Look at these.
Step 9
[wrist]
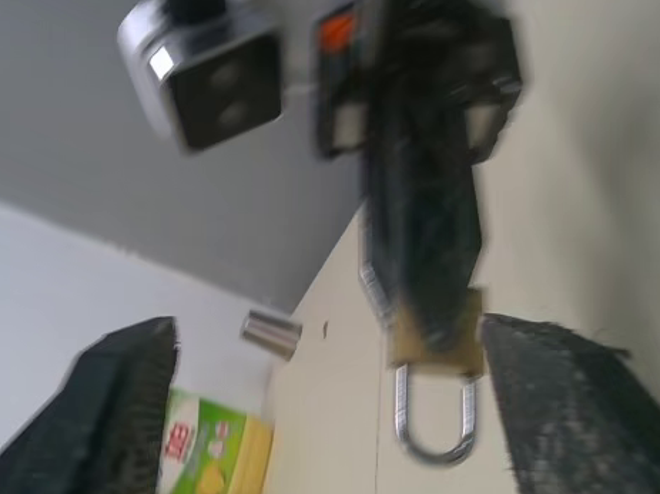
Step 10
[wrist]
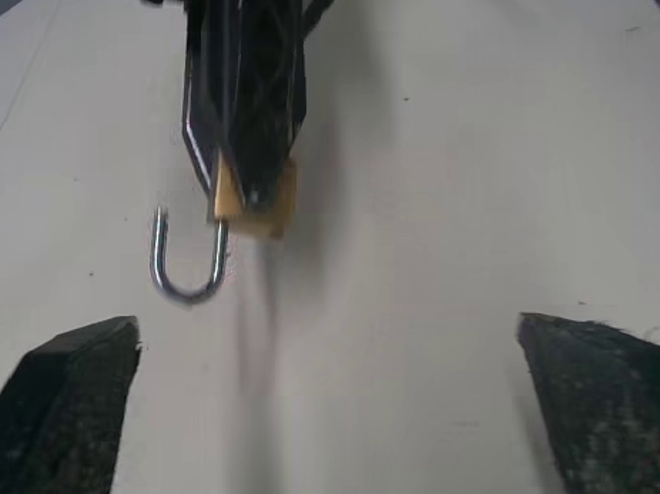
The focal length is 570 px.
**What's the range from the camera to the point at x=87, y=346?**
7.8 cm

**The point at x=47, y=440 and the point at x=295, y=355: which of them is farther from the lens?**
The point at x=295, y=355

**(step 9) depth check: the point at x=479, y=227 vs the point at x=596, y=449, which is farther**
The point at x=479, y=227

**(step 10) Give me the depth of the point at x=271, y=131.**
13.7 cm

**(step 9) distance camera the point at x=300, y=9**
16.7 cm

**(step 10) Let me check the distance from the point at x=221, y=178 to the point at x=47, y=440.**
8.8 cm

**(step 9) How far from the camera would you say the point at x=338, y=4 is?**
16.7 cm

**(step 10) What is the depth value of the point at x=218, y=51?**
14.3 cm

